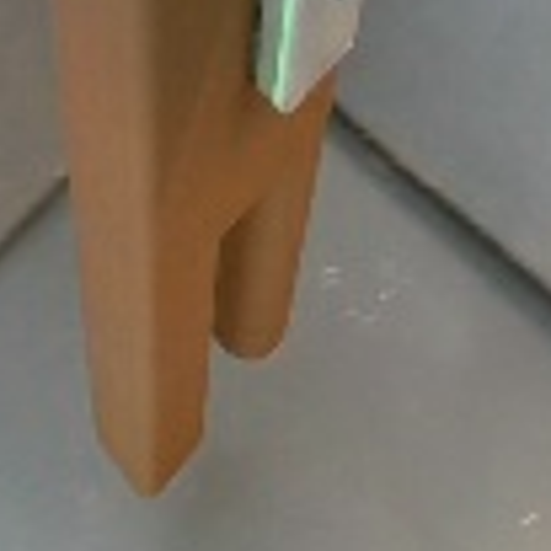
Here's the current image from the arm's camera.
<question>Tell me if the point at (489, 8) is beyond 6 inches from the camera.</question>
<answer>Yes</answer>
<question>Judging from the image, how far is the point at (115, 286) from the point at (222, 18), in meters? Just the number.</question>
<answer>0.054</answer>
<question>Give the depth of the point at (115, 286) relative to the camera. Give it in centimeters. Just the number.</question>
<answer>17.5</answer>
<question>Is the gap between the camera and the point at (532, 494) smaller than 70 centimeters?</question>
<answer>Yes</answer>
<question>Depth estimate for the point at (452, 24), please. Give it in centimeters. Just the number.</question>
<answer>37.0</answer>
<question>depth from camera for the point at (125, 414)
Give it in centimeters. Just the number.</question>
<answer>20.6</answer>
